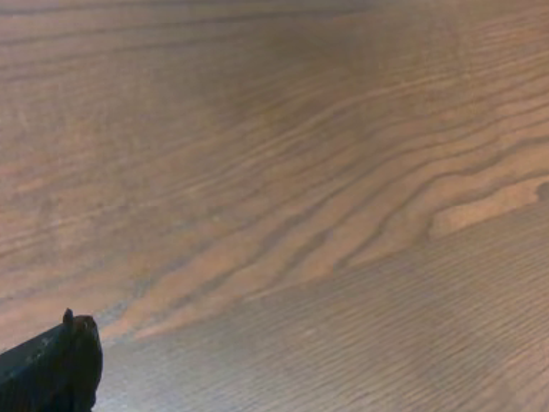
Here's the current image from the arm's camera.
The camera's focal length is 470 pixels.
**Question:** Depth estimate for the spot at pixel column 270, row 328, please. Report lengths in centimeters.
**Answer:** About 32.4 cm.

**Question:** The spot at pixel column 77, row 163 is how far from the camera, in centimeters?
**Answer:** About 33.2 cm.

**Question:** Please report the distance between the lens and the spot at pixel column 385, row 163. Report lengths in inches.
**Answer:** About 13.8 in.

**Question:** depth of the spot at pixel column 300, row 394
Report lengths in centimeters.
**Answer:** About 31.9 cm.

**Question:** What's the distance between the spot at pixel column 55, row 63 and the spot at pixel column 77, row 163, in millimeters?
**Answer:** About 75 mm.

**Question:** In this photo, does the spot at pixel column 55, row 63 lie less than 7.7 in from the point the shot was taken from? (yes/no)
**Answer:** No.

